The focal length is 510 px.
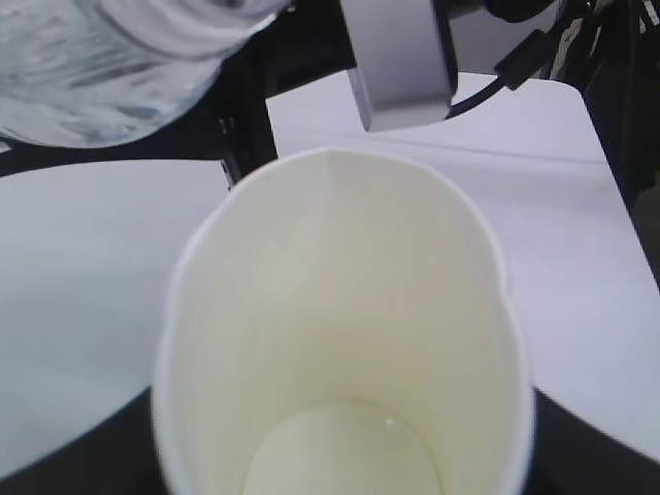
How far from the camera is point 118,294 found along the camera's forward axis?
10.84 inches

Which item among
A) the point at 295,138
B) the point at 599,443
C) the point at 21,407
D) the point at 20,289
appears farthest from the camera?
the point at 295,138

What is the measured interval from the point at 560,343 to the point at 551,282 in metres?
0.046

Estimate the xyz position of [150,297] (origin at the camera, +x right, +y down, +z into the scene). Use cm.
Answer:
(-9.7, 3.6, 27.4)

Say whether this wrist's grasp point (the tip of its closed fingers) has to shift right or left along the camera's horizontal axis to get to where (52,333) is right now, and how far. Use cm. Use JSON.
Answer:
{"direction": "left", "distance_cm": 14.0}

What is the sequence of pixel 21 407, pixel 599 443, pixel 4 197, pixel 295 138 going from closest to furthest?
1. pixel 599 443
2. pixel 21 407
3. pixel 4 197
4. pixel 295 138

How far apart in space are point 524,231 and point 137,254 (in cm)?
23.9

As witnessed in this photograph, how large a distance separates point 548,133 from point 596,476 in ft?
1.361

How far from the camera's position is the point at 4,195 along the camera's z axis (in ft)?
1.142

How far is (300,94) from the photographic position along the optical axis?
1.614ft

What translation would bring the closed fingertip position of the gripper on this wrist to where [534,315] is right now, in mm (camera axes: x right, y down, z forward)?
(105, 13, 147)

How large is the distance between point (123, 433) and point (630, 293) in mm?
284

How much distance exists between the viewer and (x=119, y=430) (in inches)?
3.04

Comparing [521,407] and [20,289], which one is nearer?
[521,407]

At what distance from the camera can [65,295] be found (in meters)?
0.275

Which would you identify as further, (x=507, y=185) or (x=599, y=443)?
(x=507, y=185)

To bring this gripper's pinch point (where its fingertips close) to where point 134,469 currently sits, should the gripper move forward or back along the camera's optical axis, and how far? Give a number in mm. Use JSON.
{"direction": "back", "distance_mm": 55}

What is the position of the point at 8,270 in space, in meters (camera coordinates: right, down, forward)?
(-0.181, 0.023, 0.289)

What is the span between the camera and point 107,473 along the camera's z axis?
6.5 cm

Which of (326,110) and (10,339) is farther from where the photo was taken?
(326,110)

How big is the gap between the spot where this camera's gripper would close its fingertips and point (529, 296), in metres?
0.190

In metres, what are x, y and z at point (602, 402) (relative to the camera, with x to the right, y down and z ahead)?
(0.120, 0.076, 0.226)

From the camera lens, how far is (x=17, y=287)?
0.916ft

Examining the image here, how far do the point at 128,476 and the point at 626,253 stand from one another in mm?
319

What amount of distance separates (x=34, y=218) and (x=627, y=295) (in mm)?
358

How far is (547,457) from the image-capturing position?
68 mm

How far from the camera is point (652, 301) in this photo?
27.7cm
